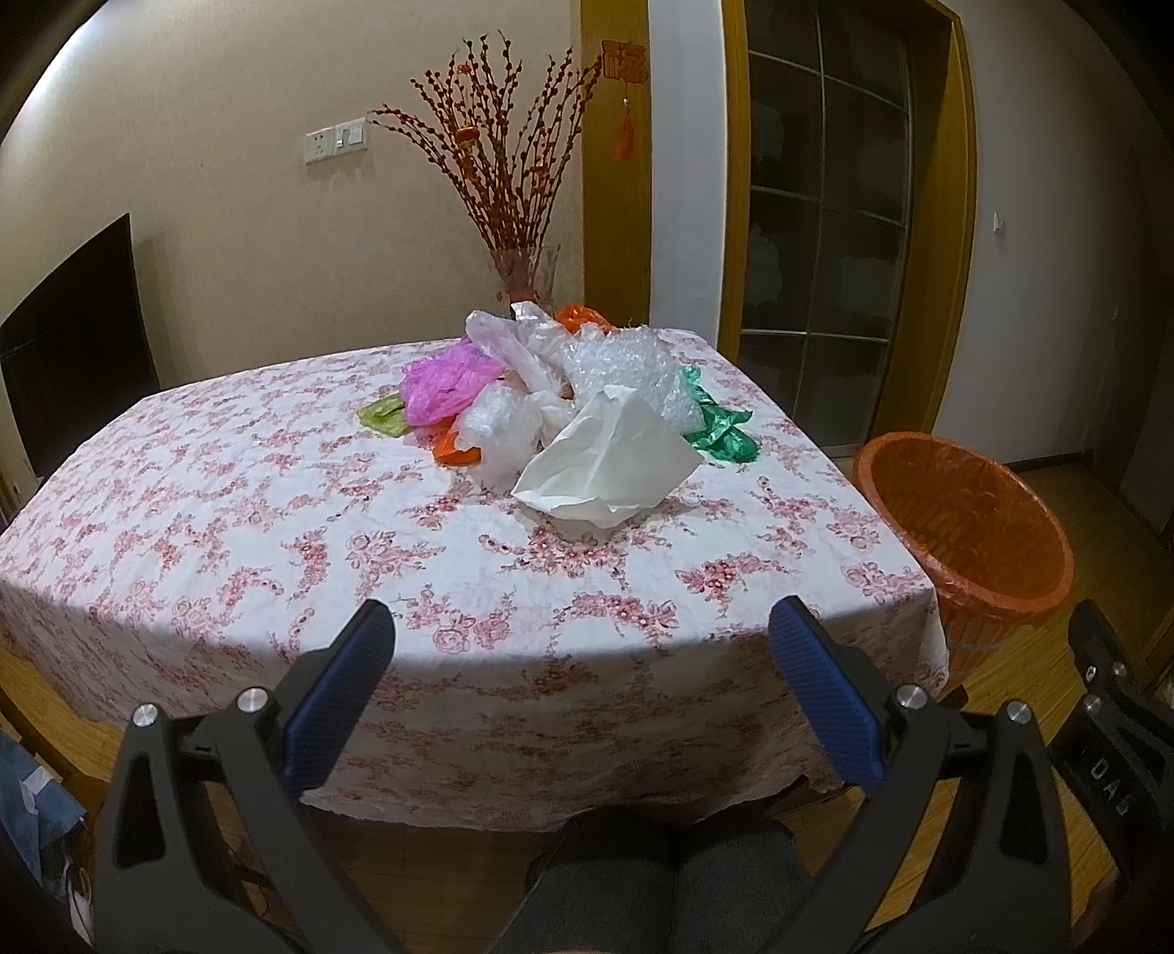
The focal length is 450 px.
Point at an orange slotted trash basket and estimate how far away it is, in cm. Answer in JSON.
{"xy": [931, 498], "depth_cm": 45.0}
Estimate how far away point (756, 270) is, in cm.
132.5
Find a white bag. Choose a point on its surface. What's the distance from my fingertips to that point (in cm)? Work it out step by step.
Where the fingertips would meet: at (583, 597), depth ≈ 13.1 cm
White bag: at (617, 459), depth ≈ 30.0 cm
Forward = object depth - fingertip depth = 30.0 - 13.1 = 16.9 cm
Right of the fingertips ≈ 2.3 cm
Down from the fingertips ≈ -4.9 cm
Distance = √(forward² + right² + down²) = √(16.9² + 2.3² + (-4.9)²) = 17.7 cm
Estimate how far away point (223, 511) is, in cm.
30.5
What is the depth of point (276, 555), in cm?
26.5
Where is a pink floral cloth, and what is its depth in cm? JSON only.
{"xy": [572, 667], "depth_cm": 21.9}
